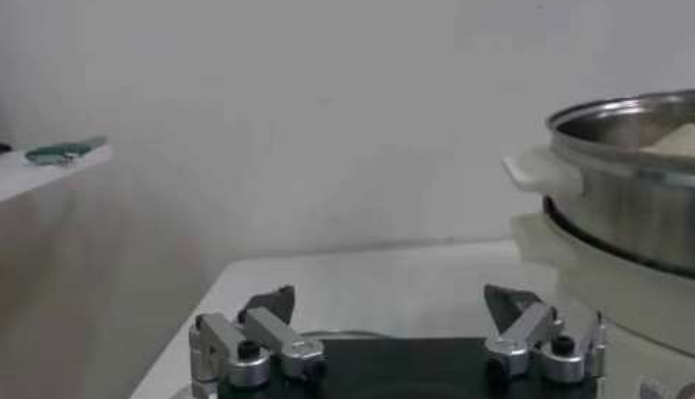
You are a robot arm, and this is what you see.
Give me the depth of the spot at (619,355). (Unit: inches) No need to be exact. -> Roughly 13 inches from the viewpoint.
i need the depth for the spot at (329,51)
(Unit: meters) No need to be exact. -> About 0.64 meters.
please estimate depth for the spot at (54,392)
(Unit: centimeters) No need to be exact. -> The camera is 88 centimeters from the spot at (54,392).
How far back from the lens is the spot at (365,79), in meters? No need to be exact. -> 0.65 meters from the camera.
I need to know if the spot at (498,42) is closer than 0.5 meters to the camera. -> no
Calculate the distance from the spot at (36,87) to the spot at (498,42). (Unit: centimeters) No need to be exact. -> 67 centimeters or so.
